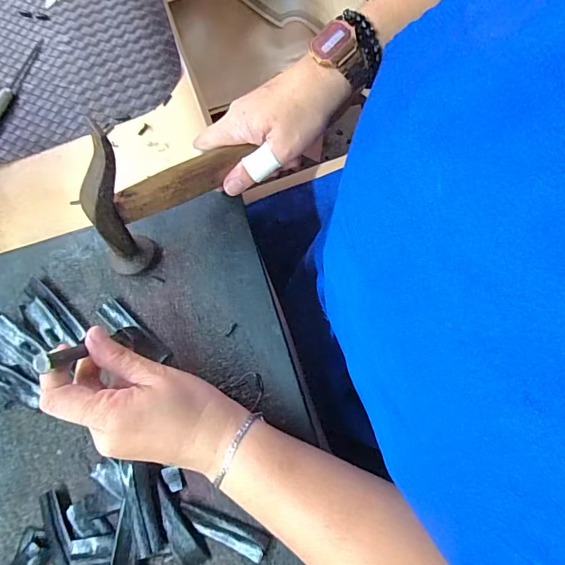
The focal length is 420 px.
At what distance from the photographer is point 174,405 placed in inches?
11.12

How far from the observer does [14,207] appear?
42.3 cm

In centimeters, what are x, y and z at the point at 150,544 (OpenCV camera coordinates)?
(-9.2, 18.5, 30.9)

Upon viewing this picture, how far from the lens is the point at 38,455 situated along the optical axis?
0.346m

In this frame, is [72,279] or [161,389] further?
[72,279]

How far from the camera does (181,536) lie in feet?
1.040

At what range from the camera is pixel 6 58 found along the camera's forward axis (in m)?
0.460

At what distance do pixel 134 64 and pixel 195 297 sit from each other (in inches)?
10.35

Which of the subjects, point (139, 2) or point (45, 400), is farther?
point (139, 2)

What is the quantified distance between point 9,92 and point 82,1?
0.126 m

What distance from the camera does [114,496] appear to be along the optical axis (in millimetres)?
327

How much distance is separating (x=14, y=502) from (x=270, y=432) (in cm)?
21.0

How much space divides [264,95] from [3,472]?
1.168ft

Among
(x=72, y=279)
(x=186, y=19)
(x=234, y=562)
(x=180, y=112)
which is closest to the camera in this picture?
(x=234, y=562)

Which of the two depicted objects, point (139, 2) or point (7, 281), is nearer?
point (7, 281)

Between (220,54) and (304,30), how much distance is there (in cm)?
18.3

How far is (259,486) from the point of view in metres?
0.278

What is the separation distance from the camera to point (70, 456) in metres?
0.343

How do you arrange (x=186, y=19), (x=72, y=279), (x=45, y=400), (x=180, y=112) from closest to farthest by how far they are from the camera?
(x=45, y=400) → (x=72, y=279) → (x=180, y=112) → (x=186, y=19)

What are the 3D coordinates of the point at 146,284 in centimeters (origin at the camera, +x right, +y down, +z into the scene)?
(-11.5, 0.2, 36.7)

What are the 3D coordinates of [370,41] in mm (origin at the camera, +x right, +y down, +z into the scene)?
(65, -179, 306)

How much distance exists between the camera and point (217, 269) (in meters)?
0.365

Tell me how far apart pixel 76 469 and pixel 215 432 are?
13.3 centimetres
